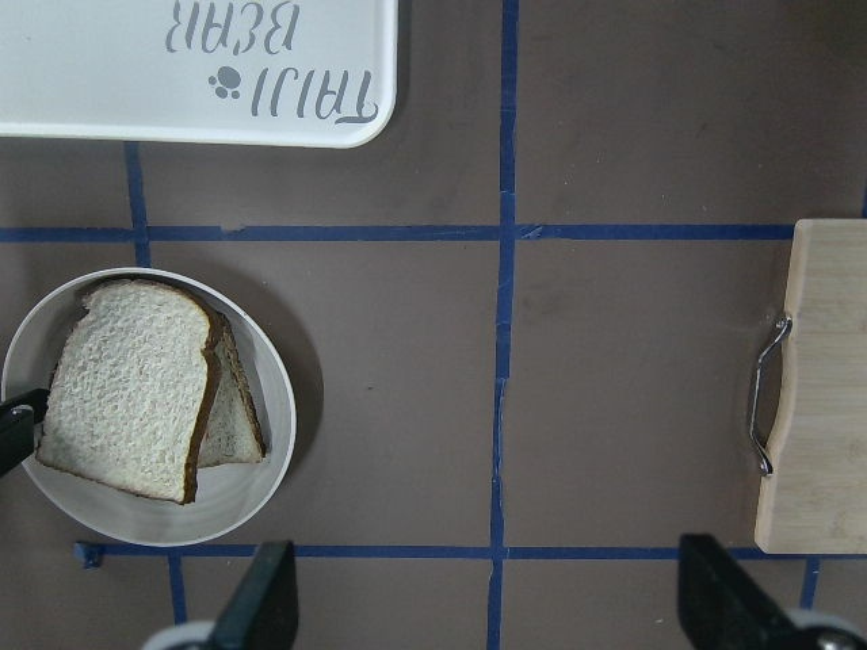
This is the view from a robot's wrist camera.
lateral delta fingertips to the plate @ column 233, row 493
A. right: 15.8 cm B. left: 15.8 cm
-> B
Left or right: where is the bread @ column 149, row 362 relative to the jaws?
A. right B. left
-> B
Tell me the up/down offset of the bread @ column 149, row 362 relative to the end effector's line of sight in the wrist image.
-> Up: 0.7 cm.
How far in front of the end effector tip, along its axis, is the plate @ column 233, row 493?
A. 13.3 cm B. 28.2 cm C. 59.8 cm
-> B
